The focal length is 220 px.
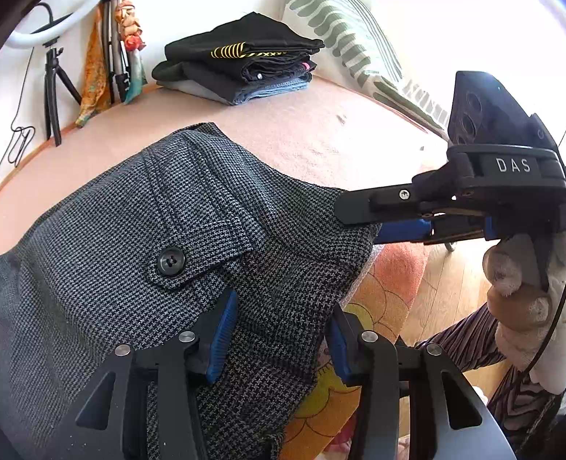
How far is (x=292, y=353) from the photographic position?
0.319 ft

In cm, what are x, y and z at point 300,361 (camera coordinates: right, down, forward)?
(0.9, 6.4, 9.5)

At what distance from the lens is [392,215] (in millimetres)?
106

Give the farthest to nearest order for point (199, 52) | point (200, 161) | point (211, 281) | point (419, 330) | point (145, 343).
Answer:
point (419, 330) → point (199, 52) → point (200, 161) → point (211, 281) → point (145, 343)

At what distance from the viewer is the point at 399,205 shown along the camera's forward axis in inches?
3.96

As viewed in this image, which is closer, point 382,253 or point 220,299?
point 220,299

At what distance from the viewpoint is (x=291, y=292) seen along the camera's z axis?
0.110 metres

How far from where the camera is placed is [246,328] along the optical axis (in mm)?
111

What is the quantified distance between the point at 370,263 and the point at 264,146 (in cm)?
17.2

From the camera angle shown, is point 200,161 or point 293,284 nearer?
point 293,284

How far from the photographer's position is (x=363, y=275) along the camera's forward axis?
0.160 meters

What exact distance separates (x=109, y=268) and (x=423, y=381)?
0.157m

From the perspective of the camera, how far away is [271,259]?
12.6 cm

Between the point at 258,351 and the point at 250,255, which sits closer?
the point at 258,351

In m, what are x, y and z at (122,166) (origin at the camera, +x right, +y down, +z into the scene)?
(-0.125, -0.051, 0.137)

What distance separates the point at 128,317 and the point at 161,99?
403 millimetres

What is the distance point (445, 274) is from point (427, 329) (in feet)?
0.789

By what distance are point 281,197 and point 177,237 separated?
7.2 centimetres

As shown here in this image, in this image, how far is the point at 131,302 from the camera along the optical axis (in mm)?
93

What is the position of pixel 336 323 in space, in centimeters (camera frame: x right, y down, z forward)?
(2.3, 3.9, 8.7)

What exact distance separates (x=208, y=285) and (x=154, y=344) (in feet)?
0.143

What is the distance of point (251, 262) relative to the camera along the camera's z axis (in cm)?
12.4

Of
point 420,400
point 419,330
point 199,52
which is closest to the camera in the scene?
point 420,400
